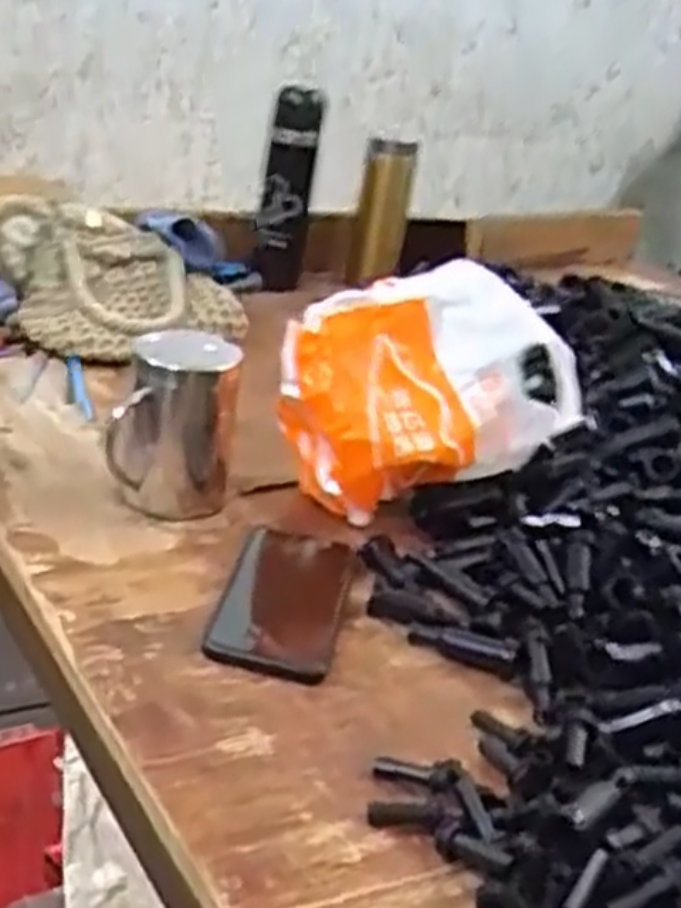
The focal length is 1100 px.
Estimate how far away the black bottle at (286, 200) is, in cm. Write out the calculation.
Edges: (301, 85), (272, 290)
Physical span ≈ 24.3 cm
Span in the image = √((301 − 272)² + (290 − 85)²) = 207 px
Depth = focal length × physical span ÷ span in the image = 1100 × 24.3 ÷ 207 = 129.1 cm
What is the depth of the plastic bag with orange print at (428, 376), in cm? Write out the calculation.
Edges: (282, 434), (555, 332)
Physical span ≈ 21.3 cm
Span in the image = √((555 − 282)² + (434 − 332)²) = 291 px
Depth = focal length × physical span ÷ span in the image = 1100 × 21.3 ÷ 291 = 80.5 cm
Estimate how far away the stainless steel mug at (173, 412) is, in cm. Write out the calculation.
Edges: (183, 328), (158, 519)
Physical span ≈ 14.0 cm
Span in the image = √((183 − 158)² + (519 − 328)²) = 193 px
Depth = focal length × physical span ÷ span in the image = 1100 × 14.0 ÷ 193 = 79.8 cm
